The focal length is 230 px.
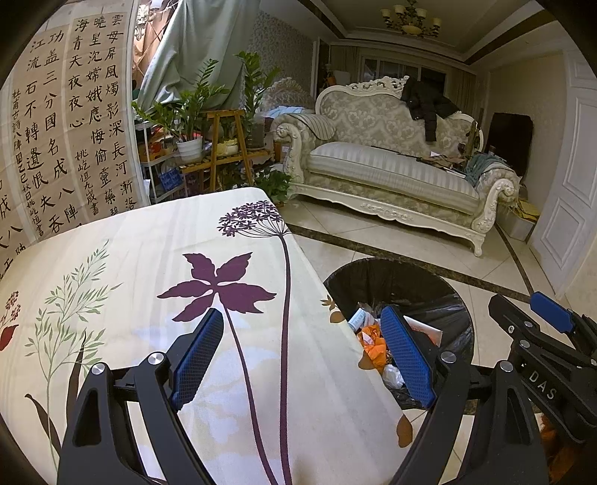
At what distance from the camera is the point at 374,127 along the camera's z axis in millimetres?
1767

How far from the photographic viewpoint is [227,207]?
0.41 metres

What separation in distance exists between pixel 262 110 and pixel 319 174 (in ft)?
5.95

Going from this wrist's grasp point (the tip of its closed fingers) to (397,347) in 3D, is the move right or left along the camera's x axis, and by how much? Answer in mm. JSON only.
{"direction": "right", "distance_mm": 44}

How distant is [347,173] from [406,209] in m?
0.48

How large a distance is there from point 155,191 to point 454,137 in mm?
2405

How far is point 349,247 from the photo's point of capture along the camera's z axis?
4.574 ft

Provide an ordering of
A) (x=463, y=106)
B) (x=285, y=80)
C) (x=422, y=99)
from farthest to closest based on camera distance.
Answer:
(x=463, y=106) → (x=285, y=80) → (x=422, y=99)

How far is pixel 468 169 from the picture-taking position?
4.402 feet

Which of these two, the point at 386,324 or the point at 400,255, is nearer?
the point at 386,324

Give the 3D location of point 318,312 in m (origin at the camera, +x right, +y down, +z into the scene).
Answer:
(0.018, 0.063, 0.228)

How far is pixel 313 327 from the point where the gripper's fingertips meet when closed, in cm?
9.3

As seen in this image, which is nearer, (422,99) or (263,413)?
(263,413)

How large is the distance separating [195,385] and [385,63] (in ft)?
20.14

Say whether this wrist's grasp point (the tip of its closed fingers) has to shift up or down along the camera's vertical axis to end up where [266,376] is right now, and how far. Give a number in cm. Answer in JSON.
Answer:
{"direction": "down", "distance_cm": 7.1}

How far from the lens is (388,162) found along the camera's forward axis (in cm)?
138.4

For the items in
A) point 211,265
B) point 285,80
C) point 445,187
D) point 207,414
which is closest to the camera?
point 207,414

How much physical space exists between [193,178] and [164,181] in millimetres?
218

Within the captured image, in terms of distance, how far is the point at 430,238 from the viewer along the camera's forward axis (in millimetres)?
1512

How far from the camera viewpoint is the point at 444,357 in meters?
0.07

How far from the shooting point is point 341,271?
39.3 centimetres

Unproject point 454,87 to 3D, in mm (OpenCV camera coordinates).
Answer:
(3354, -3574, 3163)

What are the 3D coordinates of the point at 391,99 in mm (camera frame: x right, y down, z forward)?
(826, -1388, 1648)

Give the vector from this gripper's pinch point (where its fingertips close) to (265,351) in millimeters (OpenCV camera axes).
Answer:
(-32, 56, 59)

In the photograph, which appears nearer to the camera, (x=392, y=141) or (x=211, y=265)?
(x=211, y=265)

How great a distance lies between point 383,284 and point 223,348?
0.35m

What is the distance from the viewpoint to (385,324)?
0.11 metres
